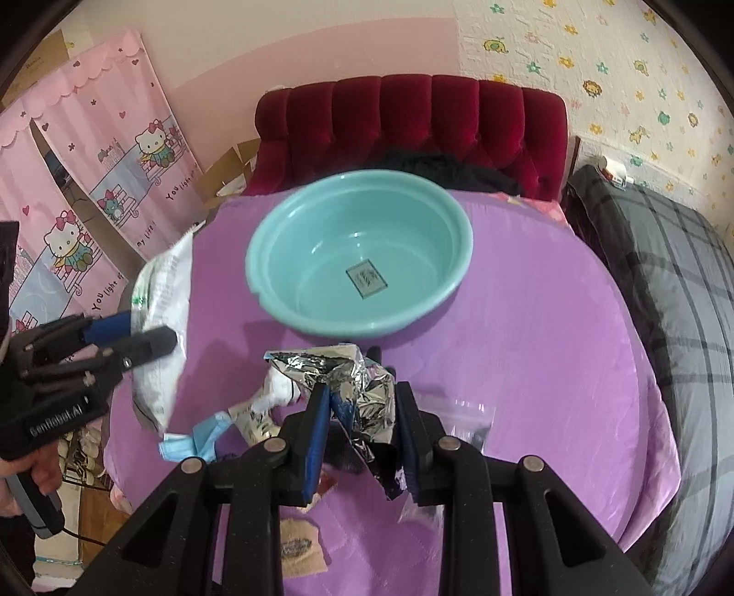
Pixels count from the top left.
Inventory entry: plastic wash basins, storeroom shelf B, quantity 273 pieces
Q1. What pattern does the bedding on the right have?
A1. It has a plaid pattern of crossing dark stripes on grey.

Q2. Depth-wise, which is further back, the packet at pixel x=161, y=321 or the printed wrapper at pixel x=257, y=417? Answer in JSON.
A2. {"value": "printed wrapper"}

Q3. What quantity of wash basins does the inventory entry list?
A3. The entry lists 273 pieces.

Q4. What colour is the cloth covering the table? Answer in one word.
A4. Purple

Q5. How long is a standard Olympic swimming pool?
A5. 50 metres

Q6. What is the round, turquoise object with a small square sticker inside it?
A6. It is a plastic basin.

